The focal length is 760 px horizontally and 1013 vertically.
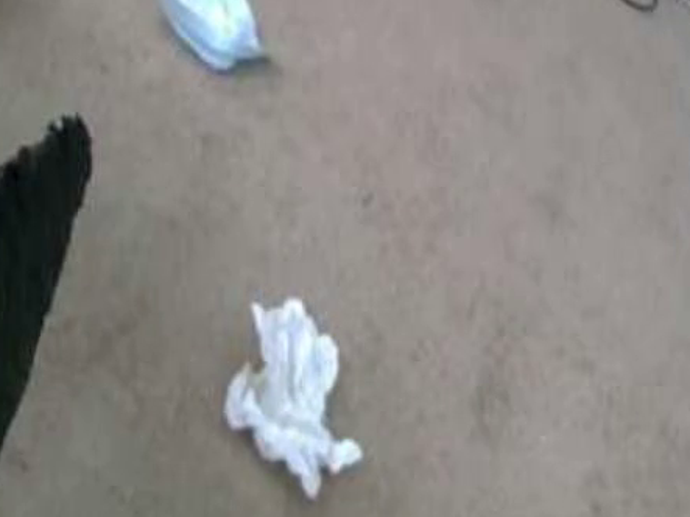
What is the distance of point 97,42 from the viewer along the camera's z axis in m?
0.714

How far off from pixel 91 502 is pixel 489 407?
1.164 ft

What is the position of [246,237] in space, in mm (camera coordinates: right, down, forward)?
(-86, -15, 667)

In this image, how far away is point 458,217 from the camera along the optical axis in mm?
826

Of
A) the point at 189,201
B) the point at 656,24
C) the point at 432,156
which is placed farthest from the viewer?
the point at 656,24

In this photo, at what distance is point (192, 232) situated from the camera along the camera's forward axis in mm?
643

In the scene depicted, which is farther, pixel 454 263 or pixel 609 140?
pixel 609 140

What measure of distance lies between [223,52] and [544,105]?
1.692 ft

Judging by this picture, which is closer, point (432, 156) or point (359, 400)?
point (359, 400)

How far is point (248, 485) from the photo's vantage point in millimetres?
544

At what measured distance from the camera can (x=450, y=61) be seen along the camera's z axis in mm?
1015

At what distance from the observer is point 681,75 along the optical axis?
1395 mm

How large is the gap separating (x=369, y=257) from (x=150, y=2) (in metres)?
0.311

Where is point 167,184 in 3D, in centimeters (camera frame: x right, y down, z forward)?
(-15.4, -5.0, 65.7)

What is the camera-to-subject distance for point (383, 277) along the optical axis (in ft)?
2.361

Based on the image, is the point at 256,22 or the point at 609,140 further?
the point at 609,140

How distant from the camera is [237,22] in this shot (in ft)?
2.600

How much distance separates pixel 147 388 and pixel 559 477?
0.365 m

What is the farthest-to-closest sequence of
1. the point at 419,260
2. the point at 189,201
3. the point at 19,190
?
1. the point at 419,260
2. the point at 189,201
3. the point at 19,190

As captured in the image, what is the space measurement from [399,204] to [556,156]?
1.027 ft

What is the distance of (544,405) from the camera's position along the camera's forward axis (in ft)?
2.381

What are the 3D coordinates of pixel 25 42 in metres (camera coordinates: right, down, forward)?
(-0.289, -0.147, 0.671)

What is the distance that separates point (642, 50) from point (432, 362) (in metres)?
0.905
